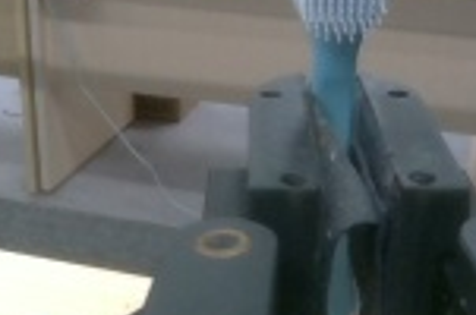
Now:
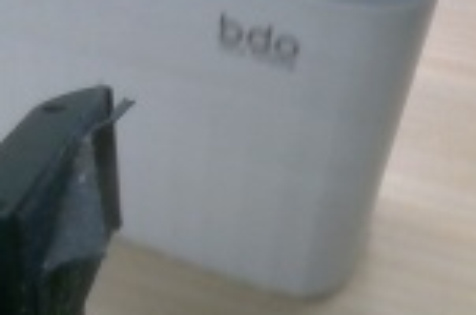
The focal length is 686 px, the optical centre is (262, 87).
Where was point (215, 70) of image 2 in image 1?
out of view
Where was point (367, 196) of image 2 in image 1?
out of view
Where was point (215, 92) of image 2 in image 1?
out of view
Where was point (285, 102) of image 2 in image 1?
out of view
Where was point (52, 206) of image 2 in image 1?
on the gripper
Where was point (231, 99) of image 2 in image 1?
out of view
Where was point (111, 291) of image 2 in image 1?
out of view
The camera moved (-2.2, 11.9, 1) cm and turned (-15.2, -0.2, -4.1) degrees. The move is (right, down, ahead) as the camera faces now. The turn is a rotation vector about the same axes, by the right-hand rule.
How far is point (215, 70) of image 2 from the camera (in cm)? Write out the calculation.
Same point in image 1: out of view, so can't triangulate
Estimated depth ~ 17.8 cm
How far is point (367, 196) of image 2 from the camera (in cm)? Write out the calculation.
Same point in image 1: out of view, so can't triangulate
Estimated depth ~ 19.7 cm
